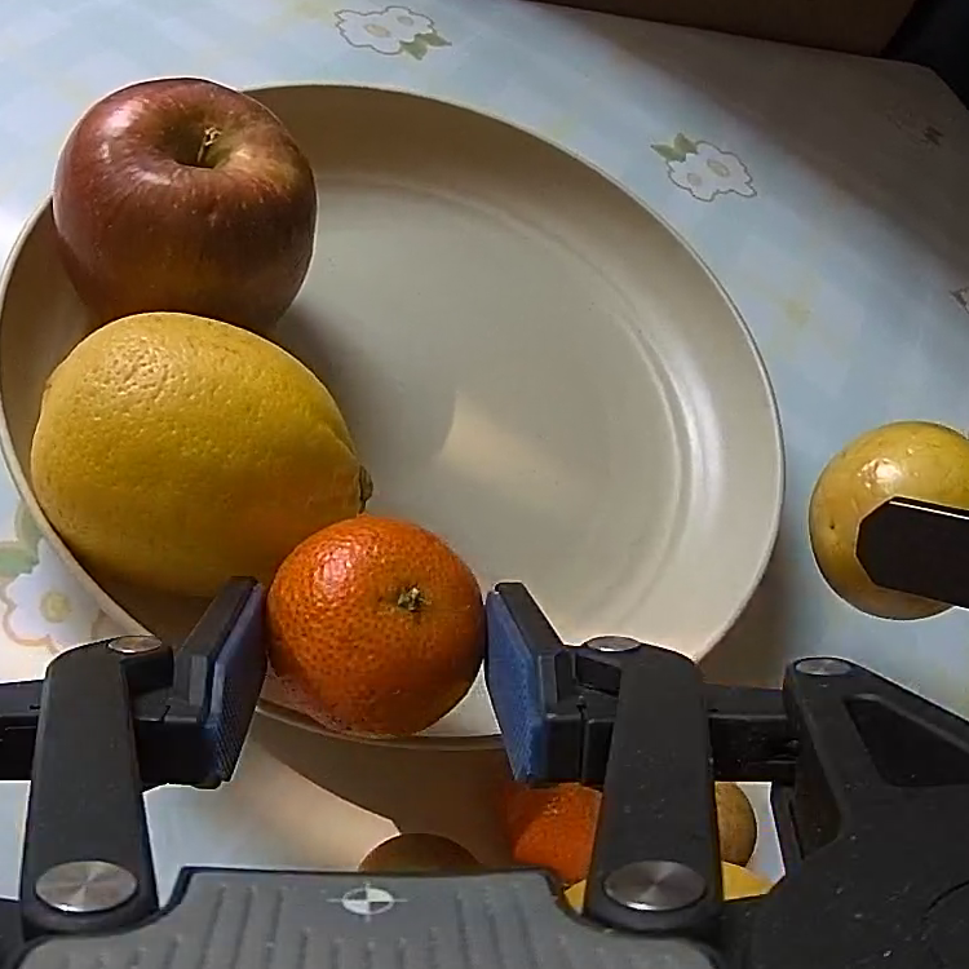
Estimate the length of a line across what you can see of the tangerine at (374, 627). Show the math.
Real size ≈ 3.5 cm
Edge pixels: (373, 737), (376, 517)
Size in pixels = sqrt((376 - 373)^2 + (737 - 517)^2) = 220 px
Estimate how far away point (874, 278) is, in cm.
35.5
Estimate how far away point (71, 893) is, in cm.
6.1
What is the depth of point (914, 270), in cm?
36.8
